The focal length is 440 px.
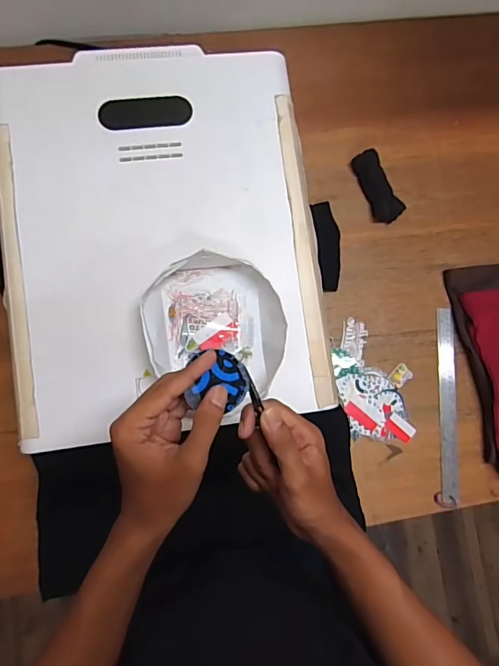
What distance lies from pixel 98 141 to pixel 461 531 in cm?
160.9

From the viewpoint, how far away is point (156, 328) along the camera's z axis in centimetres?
52.5

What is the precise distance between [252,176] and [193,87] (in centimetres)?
14.9

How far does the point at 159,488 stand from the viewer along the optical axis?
34.0cm

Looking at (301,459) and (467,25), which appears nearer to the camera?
(301,459)

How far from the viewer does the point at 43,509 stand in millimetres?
637

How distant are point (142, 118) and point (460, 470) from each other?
737 millimetres

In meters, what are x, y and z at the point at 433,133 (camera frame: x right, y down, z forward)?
(0.346, -0.374, 0.850)

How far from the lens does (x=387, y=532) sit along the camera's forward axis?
4.861 feet

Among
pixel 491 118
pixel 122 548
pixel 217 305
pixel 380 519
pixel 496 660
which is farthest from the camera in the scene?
pixel 496 660

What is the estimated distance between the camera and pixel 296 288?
590 millimetres

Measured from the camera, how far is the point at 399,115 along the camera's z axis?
0.857m

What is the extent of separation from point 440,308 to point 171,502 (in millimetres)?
626

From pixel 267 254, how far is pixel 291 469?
311mm

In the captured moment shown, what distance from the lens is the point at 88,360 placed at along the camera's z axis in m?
0.563

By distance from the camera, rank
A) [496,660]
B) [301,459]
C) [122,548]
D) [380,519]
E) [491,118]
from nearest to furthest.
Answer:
[122,548] → [301,459] → [380,519] → [491,118] → [496,660]

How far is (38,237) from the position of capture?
1.869ft

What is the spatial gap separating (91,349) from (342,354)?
41.1 cm

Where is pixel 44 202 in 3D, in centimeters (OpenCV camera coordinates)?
(-26.4, -16.8, 57.6)

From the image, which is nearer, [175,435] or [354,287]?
[175,435]

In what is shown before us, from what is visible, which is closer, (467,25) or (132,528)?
(132,528)

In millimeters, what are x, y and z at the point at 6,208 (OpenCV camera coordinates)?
(-313, -159, 575)

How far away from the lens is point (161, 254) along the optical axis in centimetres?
58.9
